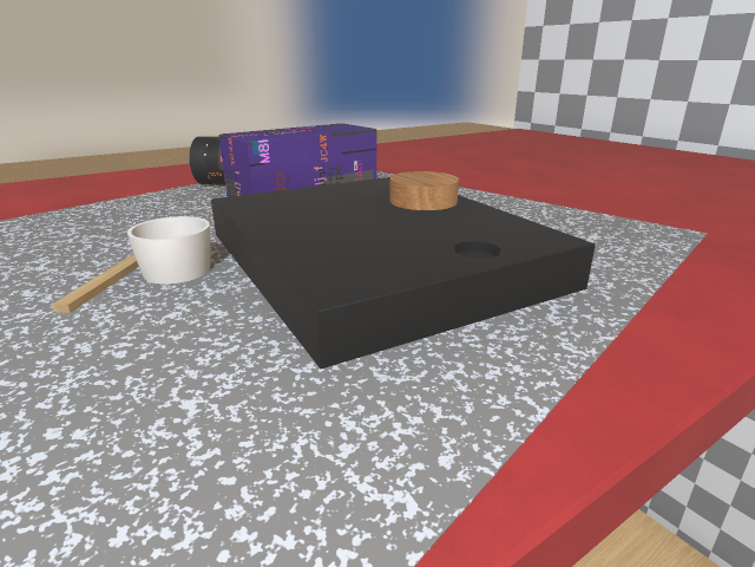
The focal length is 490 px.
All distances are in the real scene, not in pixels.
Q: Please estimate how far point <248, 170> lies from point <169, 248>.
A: 0.124 m
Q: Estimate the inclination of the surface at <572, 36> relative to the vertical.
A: 0°
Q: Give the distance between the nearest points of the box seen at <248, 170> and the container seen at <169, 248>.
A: 0.080 m
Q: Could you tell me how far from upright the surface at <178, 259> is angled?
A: 7°
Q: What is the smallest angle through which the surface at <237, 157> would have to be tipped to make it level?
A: 90°
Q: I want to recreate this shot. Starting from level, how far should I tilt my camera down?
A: 25°
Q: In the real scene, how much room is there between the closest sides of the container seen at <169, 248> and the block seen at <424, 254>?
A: 0.012 m
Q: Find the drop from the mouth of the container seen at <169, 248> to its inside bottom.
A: 0.023 m
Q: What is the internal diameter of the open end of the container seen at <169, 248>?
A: 0.039 m
